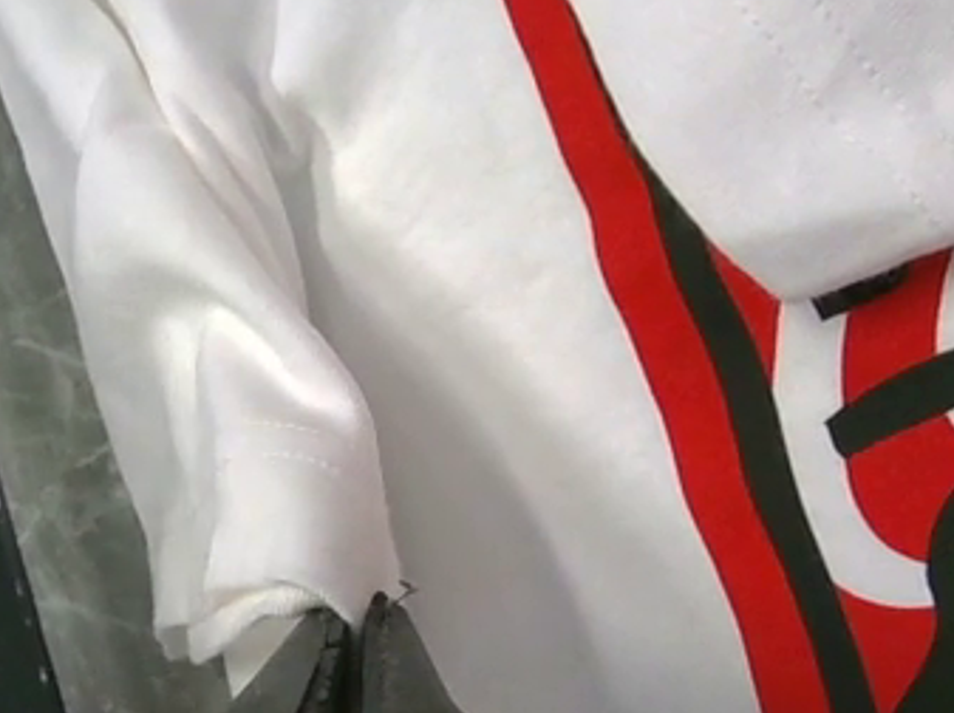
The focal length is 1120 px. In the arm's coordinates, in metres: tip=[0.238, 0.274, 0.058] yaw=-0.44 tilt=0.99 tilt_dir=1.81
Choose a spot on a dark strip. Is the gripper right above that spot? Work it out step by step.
Dark strip: pixel (932, 386)
Spot straight below the gripper: (559, 575)
Error right in the image ≈ 0.056 m
Error up in the image ≈ 0.033 m
Image right, in the arm's axes = (cos(yaw), sin(yaw)) = (cos(-0.44), sin(-0.44)) = (0.905, -0.426)
Image up, in the arm's axes = (-sin(yaw), cos(yaw)) = (0.426, 0.905)
Move = error right · image right + error up · image up = 0.056 · (0.905, -0.426) + 0.033 · (0.426, 0.905) = (0.065, 0.006) m
Goal = tip + move = (0.238, 0.274) + (0.065, 0.006) = (0.303, 0.280) m
Length of the move = √(0.065² + 0.006²) = 0.065 m
Lined up (within 0.02 m)? 0.065 ≥ 0.02, so no
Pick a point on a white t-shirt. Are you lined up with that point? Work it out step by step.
White t-shirt: pixel (380, 108)
Spot straight below the gripper: (559, 575)
Error right in the image ≈ -0.038 m
Error up in the image ≈ 0.077 m
Image right, in the arm's axes = (cos(yaw), sin(yaw)) = (cos(-0.44), sin(-0.44)) = (0.905, -0.426)
Image up, in the arm's axes = (-sin(yaw), cos(yaw)) = (0.426, 0.905)
Move = error right · image right + error up · image up = -0.038 · (0.905, -0.426) + 0.077 · (0.426, 0.905) = (-0.002, 0.086) m
Goal = tip + move = (0.238, 0.274) + (-0.002, 0.086) = (0.236, 0.360) m
Length of the move = √((-0.002)² + 0.086²) = 0.086 m
Lined up (within 0.02 m)? 0.086 ≥ 0.02, so no
